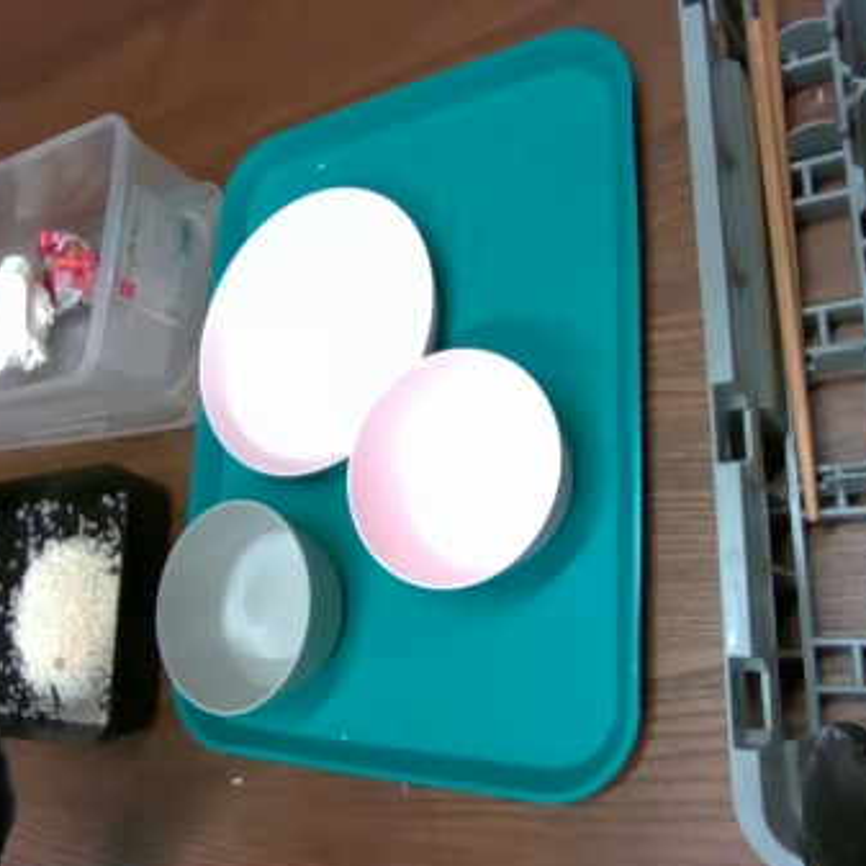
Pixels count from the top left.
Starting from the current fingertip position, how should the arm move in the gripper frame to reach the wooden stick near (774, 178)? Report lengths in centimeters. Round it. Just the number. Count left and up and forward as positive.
-17, 3, 32
